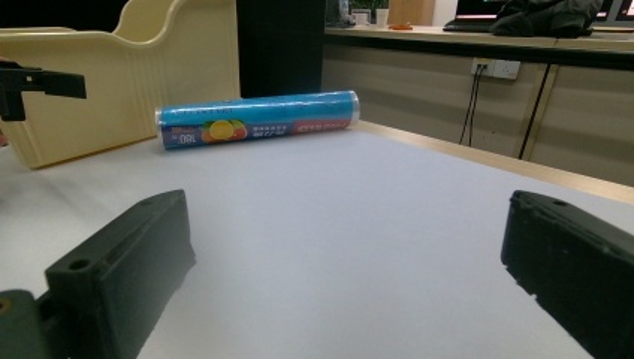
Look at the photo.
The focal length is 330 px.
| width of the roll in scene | 61 mm. |
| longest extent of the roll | 290 mm. |
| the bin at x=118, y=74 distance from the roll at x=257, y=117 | 187 mm. |
